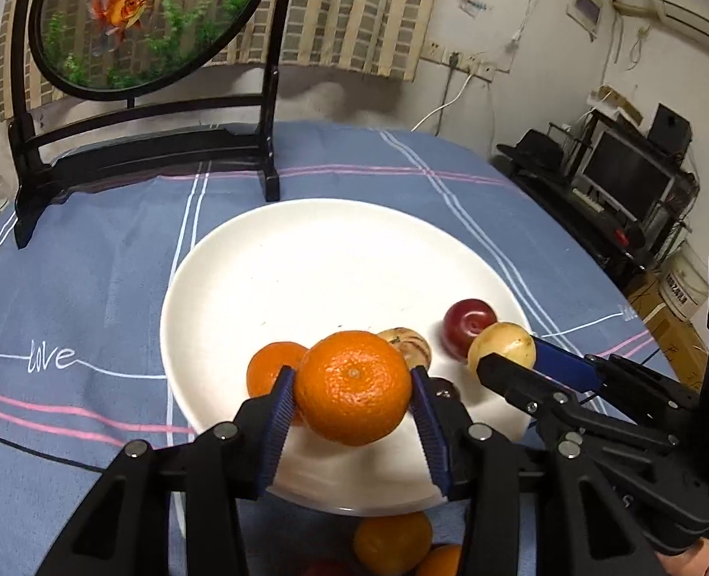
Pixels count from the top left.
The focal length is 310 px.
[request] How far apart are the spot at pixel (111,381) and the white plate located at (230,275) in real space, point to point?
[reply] approximately 0.117m
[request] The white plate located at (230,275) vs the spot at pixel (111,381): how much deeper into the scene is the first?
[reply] approximately 0.069m
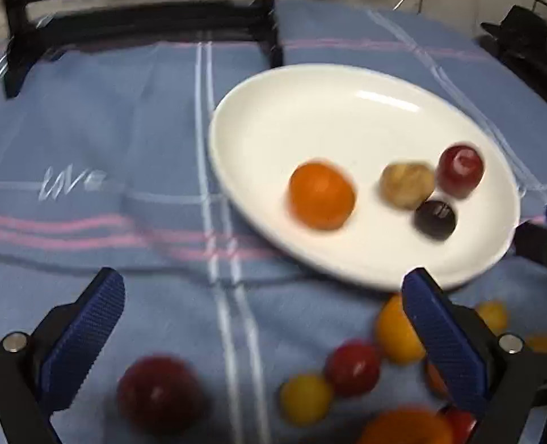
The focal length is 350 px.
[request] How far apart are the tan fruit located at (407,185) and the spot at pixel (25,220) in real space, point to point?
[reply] approximately 0.272m
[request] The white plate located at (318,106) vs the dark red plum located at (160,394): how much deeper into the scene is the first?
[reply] approximately 0.188m
